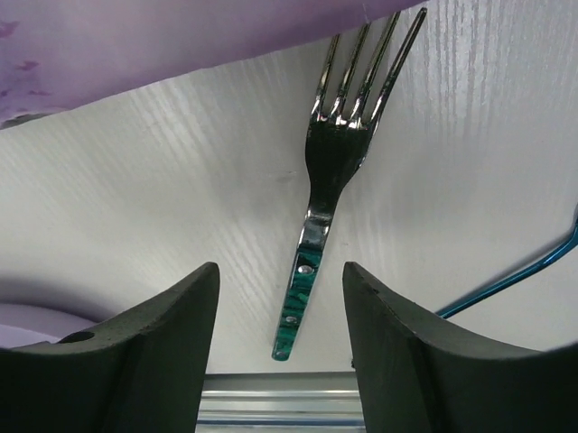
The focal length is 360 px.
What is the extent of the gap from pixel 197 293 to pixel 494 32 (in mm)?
118

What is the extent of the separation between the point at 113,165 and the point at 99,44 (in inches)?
2.02

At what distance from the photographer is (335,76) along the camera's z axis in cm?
11.4

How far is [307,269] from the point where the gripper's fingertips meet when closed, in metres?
0.025

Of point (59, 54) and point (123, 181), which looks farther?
point (123, 181)

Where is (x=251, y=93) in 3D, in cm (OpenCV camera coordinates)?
(-1.3, -4.3, 12.1)

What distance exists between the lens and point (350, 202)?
0.149m

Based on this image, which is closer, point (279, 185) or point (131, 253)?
point (279, 185)

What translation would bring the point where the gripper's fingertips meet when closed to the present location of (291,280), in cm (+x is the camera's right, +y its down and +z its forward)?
(0.5, 1.1, 2.9)

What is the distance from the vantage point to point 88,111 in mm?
132

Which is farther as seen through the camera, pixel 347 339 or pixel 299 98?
pixel 347 339

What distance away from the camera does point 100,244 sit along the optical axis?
18.6cm

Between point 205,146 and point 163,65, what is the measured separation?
3.3 cm

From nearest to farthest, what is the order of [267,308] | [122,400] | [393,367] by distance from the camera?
1. [122,400]
2. [393,367]
3. [267,308]

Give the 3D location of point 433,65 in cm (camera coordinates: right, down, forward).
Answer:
(4.5, -4.8, 10.9)

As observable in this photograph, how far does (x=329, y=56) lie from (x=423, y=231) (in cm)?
8.6

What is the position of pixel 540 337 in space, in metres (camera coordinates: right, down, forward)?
(0.144, 0.068, 0.200)

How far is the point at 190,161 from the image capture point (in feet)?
0.470

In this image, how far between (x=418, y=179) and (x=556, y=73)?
53mm

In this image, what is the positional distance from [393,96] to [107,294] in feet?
0.652

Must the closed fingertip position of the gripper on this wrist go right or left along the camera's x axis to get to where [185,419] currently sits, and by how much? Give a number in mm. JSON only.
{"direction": "left", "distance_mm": 26}

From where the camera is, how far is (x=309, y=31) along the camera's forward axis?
10.4 centimetres

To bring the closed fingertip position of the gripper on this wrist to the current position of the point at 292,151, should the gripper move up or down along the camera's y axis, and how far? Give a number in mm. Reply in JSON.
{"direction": "up", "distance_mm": 46}

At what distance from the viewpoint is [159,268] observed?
194 mm

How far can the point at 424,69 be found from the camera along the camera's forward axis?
0.362ft

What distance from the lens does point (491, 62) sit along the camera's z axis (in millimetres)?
107

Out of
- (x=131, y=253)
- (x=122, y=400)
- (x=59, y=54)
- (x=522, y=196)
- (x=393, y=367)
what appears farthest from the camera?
(x=131, y=253)
